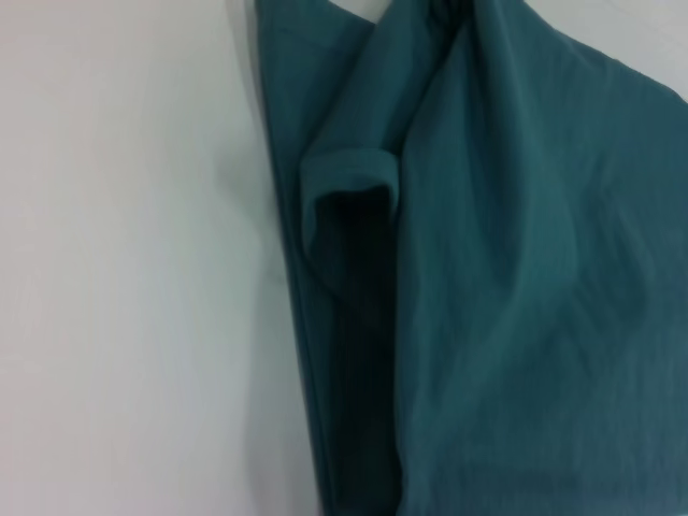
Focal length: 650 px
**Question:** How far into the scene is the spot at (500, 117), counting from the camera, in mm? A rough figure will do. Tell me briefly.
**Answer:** Approximately 250 millimetres.

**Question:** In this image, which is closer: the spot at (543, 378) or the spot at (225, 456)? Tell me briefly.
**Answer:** That's the spot at (225, 456).

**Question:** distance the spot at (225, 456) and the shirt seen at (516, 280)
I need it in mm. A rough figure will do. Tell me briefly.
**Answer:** Roughly 122 millimetres.

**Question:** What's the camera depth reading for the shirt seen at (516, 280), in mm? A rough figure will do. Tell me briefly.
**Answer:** The depth is 239 millimetres.

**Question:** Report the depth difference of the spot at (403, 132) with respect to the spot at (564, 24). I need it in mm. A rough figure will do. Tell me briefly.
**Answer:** Looks like -150 millimetres.

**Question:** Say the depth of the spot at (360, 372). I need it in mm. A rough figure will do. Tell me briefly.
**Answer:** 210 millimetres.

